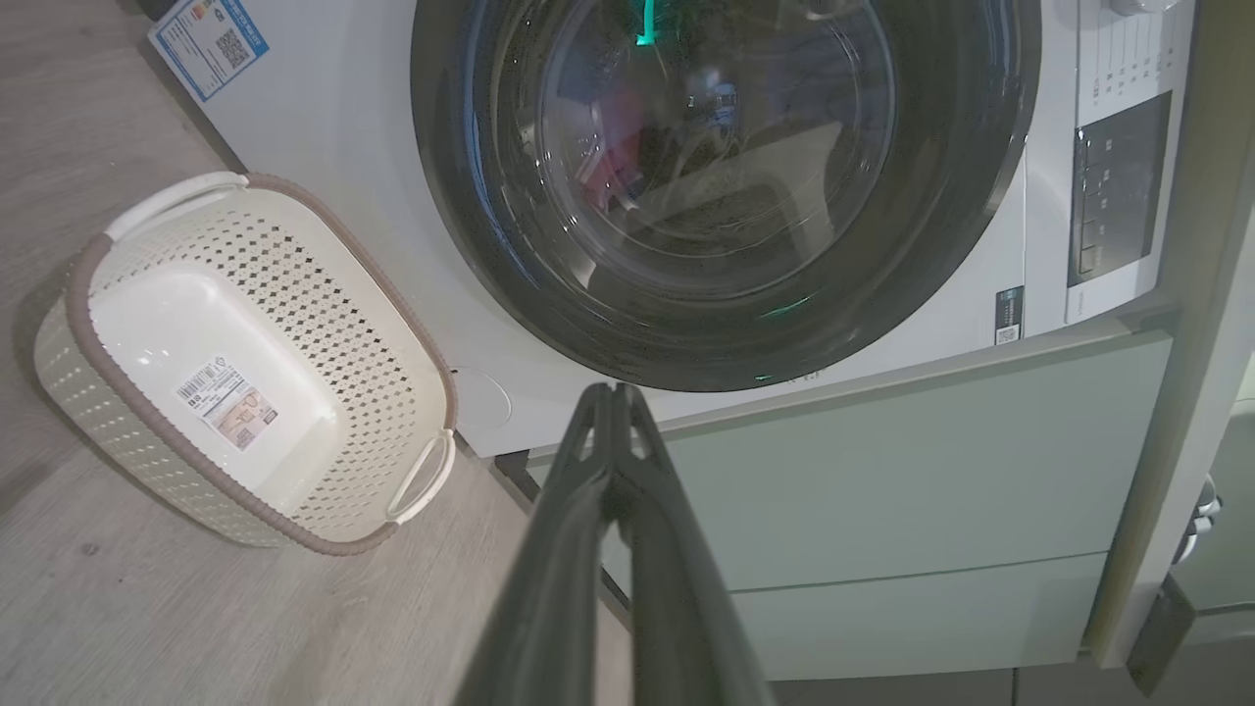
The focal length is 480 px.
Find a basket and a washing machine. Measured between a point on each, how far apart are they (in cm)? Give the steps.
Basket: pixel (237, 359), depth ≈ 46.5 cm
Washing machine: pixel (729, 202), depth ≈ 45.9 cm
Difference across the image ≈ 50.6 cm
Depth difference = 46.5 − 45.9 = 0.6 cm
Straight-line distance = √(difference across the image² + depth difference²) = √(50.6² + 0.6²) = 50.6 cm
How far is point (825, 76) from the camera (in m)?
0.38
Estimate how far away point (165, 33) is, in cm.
43.1
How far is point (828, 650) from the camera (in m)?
0.94
